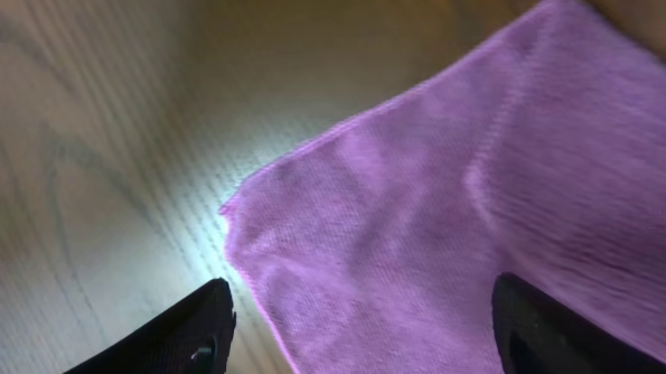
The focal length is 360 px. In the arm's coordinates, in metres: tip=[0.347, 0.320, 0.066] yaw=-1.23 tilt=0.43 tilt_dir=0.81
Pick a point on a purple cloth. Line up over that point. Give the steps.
Purple cloth: at (528, 170)
Going straight down, the gripper lands at: (388, 238)
Error right in the image: about 0.059 m
Error up in the image: about 0.033 m
Image right, in the arm's axes = (cos(yaw), sin(yaw)) = (cos(-1.23), sin(-1.23)) = (0.334, -0.942)
Image up, in the arm's axes = (-sin(yaw), cos(yaw)) = (0.942, 0.334)
Move = error right * image right + error up * image up = 0.059 * (0.334, -0.942) + 0.033 * (0.942, 0.334) = (0.051, -0.045) m
Goal = tip + move = (0.347, 0.320) + (0.051, -0.045) = (0.398, 0.275) m
Distance to move = sqrt(0.051^2 + (-0.045)^2) = 0.068 m
Already lined up (within 0.02 m)? 0.068 >= 0.02, so no
